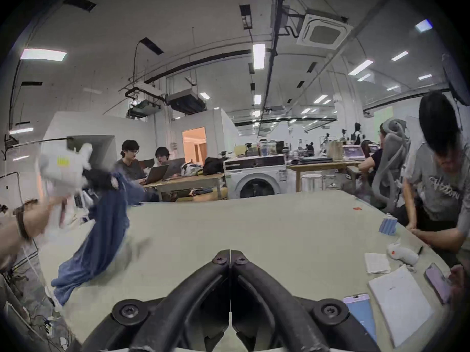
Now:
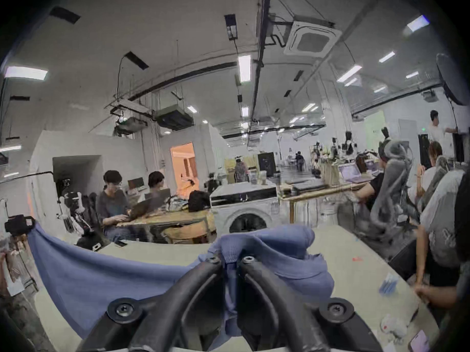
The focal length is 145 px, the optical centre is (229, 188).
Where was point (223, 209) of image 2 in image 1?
[235, 173]
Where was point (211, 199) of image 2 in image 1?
[225, 164]
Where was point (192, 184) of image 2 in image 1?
hidden
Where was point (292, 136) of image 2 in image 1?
[303, 128]
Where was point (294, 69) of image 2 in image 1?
[308, 60]
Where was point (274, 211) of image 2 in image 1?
[282, 178]
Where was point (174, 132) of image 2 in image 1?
[186, 116]
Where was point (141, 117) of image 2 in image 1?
[155, 101]
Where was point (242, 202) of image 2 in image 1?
[252, 167]
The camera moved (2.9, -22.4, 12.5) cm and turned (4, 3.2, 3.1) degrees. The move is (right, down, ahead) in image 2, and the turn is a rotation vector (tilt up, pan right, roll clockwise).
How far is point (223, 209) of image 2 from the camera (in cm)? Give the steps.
Same point in image 1: (235, 173)
Lens distortion: small
With the camera's turn undone = (235, 173) rotated by (-4, -3.2, -3.1) degrees = (226, 183)
Disparity in y = 183 - 209 = -26 px
Pixels from centre = 183 - 188 = -5 px
Depth = (focal length * move down - pixels from centre * move ahead) / disparity = (145 * (-22.4) - (-5) * 12.5) / (-26) = (-3248 - (-62.5)) / (-26) = -3185.5 / (-26) = 122.5 cm
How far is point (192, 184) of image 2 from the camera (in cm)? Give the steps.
Same point in image 1: hidden, so can't triangulate
Depth: about 624.3 cm
